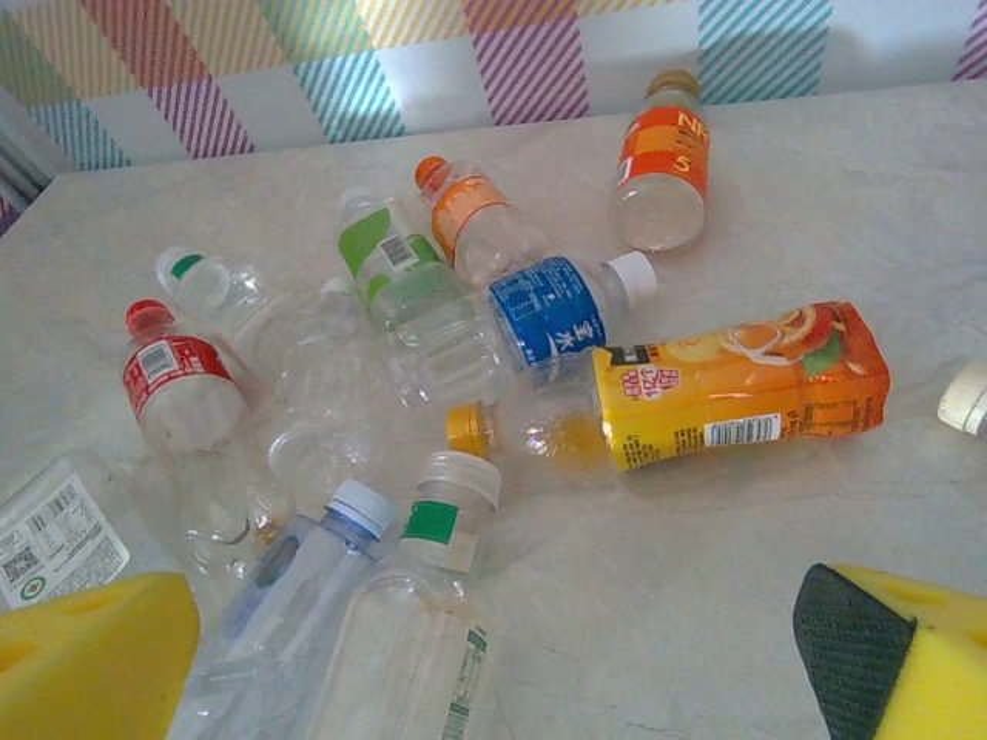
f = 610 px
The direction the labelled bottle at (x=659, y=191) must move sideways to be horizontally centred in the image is left.
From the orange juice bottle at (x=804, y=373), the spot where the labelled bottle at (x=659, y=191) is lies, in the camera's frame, 3.6 centimeters left, 10.9 centimeters up and 9.8 centimeters forward.
